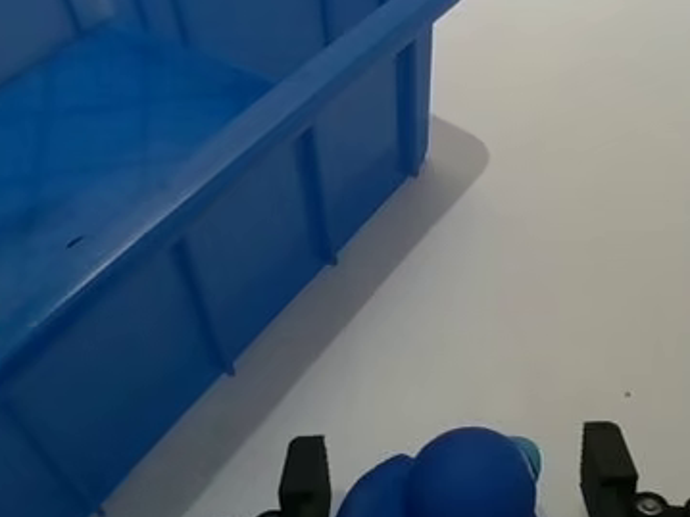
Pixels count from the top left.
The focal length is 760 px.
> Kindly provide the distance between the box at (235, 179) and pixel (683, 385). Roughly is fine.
~133mm
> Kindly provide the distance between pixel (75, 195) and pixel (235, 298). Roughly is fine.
~92mm
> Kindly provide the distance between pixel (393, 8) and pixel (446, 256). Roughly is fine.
~78mm
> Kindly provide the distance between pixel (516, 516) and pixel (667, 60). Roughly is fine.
~228mm
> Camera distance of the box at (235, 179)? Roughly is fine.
~170mm
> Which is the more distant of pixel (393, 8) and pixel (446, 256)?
pixel (446, 256)
